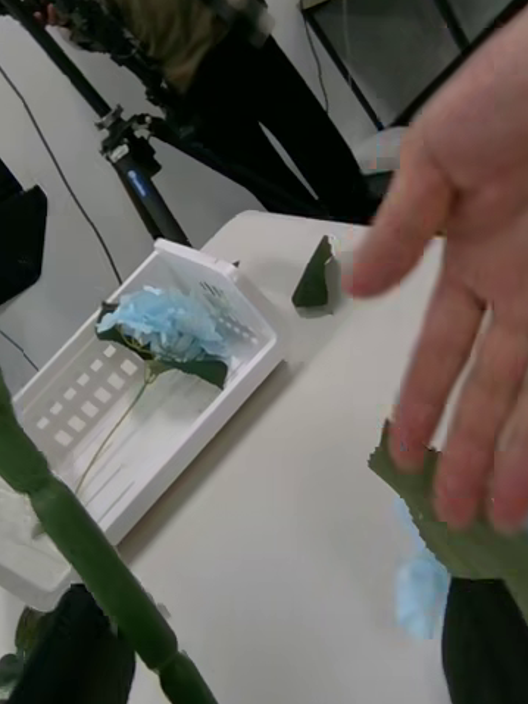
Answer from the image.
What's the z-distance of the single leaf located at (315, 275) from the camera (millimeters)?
645 millimeters
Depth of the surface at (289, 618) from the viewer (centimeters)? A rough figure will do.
42 centimeters
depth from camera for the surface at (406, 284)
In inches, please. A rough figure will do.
23 inches
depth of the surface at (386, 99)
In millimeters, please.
2529 millimeters
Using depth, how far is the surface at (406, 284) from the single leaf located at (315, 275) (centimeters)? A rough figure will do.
11 centimeters
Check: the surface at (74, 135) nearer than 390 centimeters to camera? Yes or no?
yes
